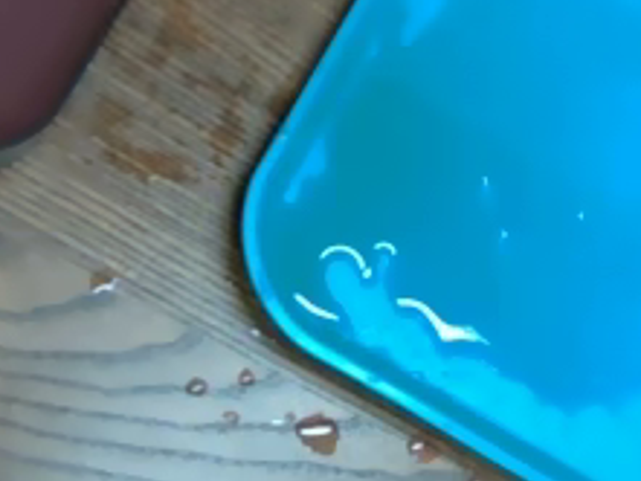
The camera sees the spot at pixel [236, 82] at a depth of 13.6 inches.
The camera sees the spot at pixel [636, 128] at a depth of 15.3 inches.
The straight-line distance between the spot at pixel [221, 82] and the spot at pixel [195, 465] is 5.2 inches.
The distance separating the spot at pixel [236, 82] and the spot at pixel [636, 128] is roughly 6.6 inches.
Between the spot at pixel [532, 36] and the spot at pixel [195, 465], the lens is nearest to the spot at pixel [195, 465].
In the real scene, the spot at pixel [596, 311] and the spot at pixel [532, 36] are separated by 4.6 inches, point to point.
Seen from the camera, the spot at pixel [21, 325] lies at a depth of 12.1 inches.
